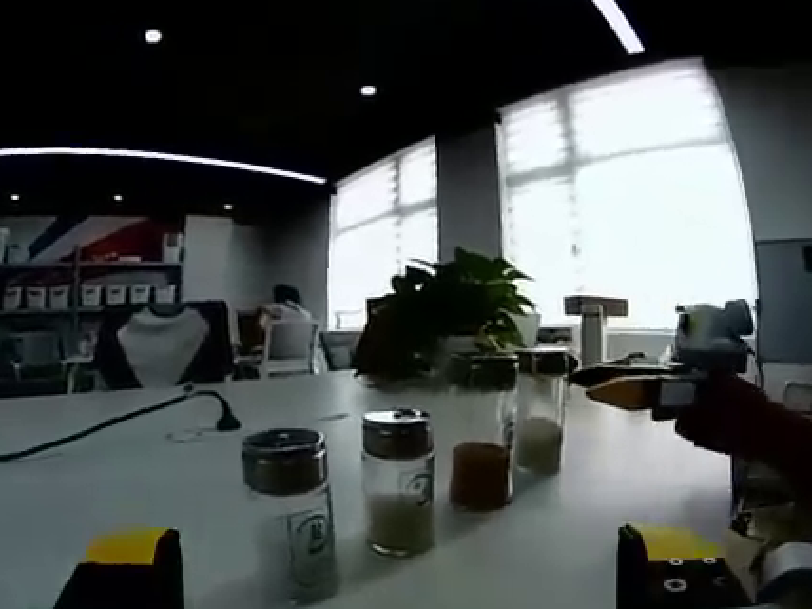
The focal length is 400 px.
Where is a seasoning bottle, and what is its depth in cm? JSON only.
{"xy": [400, 459], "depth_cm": 23.0}
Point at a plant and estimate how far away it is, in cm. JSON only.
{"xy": [468, 294], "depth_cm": 98.6}
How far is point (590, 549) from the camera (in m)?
0.222
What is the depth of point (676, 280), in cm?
187.9
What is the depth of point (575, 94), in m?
2.168
